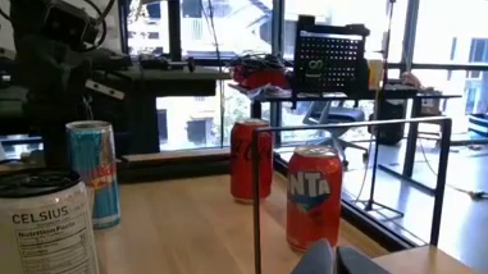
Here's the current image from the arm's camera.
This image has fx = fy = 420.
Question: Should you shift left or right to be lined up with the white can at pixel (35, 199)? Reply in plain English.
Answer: left

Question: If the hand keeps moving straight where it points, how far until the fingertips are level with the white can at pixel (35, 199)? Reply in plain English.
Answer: The white can at pixel (35, 199) is 5.0 inches ahead.

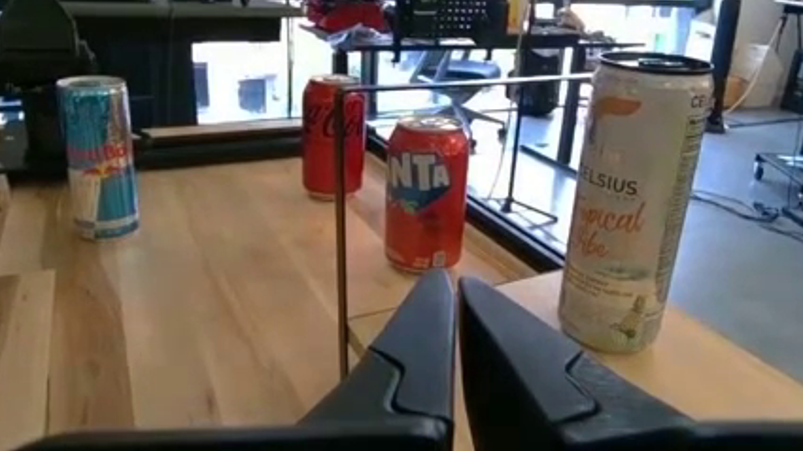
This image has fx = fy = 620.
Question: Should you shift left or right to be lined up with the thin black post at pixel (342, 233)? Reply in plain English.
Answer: left

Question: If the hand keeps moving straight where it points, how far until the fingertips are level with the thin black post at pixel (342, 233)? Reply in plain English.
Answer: The thin black post at pixel (342, 233) is 8.3 inches ahead.

